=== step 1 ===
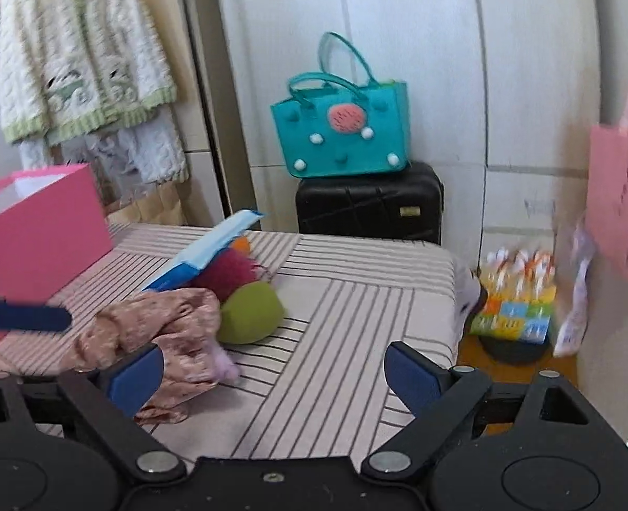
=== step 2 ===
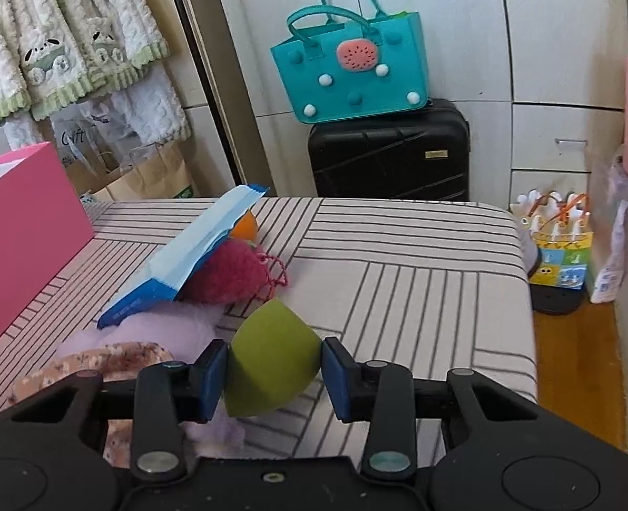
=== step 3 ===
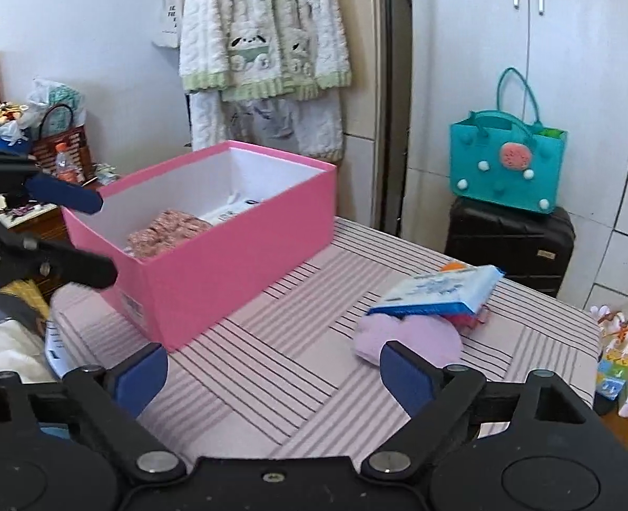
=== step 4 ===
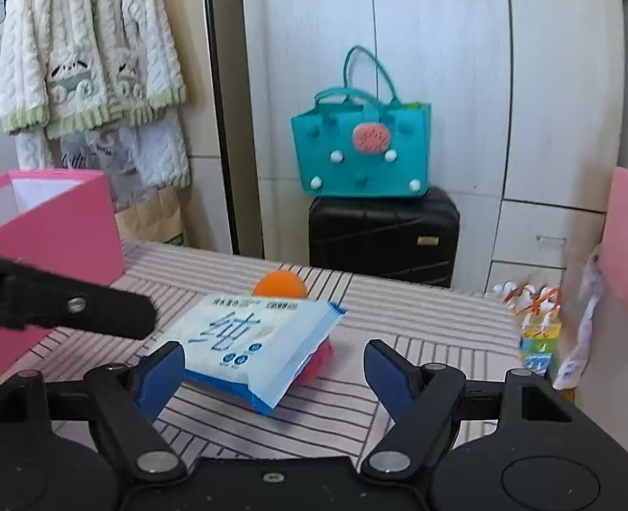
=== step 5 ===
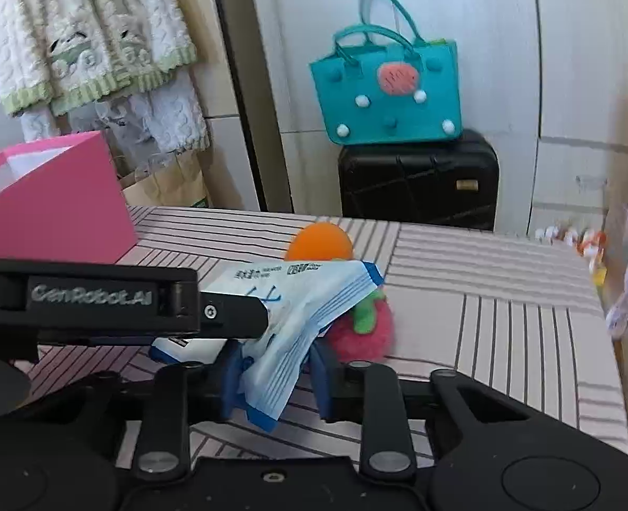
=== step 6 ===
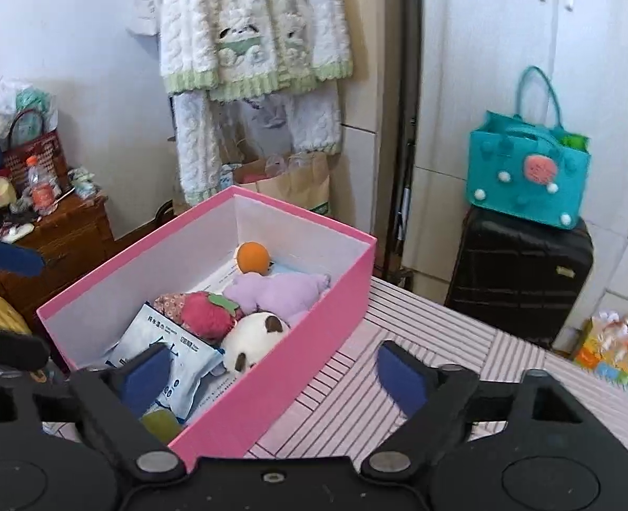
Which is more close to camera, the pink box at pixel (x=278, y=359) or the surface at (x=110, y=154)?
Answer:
The pink box at pixel (x=278, y=359)
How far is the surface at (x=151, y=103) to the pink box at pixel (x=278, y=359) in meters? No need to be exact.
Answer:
1.42 meters
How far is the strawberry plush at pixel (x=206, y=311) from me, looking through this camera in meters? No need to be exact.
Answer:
0.35 meters
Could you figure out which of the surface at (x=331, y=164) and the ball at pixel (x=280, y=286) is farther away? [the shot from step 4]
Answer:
The surface at (x=331, y=164)
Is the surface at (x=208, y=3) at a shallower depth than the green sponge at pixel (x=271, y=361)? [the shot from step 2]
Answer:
No
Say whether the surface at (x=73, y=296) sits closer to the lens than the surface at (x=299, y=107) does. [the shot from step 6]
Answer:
Yes
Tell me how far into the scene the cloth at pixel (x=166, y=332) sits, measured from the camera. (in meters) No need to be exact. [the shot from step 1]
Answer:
0.20 meters
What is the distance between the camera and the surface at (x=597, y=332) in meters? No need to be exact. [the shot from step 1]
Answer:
0.83 meters
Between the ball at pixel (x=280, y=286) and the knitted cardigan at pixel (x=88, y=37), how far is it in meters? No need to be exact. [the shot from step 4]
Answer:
0.95 meters
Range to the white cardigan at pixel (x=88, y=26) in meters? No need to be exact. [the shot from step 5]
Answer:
0.73 meters
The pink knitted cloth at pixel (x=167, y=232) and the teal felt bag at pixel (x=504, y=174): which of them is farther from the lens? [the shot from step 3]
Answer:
The teal felt bag
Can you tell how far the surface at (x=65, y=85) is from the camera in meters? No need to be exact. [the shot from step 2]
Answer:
0.78 meters
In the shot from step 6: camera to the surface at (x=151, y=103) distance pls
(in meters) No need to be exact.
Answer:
1.38 meters
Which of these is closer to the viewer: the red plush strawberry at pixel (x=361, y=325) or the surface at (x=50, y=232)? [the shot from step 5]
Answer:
The red plush strawberry at pixel (x=361, y=325)
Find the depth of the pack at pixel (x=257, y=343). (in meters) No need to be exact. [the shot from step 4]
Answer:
0.22 meters
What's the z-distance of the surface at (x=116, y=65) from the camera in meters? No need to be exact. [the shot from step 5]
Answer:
0.83 meters
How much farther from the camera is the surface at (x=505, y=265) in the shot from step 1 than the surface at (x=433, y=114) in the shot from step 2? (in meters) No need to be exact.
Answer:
0.31 meters
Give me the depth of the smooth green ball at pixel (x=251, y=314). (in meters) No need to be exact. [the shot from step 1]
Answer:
0.26 meters
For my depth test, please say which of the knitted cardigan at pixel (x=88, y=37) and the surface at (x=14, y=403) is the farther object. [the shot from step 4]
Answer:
The knitted cardigan at pixel (x=88, y=37)
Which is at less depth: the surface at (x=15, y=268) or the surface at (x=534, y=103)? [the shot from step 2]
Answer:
The surface at (x=15, y=268)
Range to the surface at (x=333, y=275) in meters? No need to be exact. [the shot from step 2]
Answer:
0.25 meters
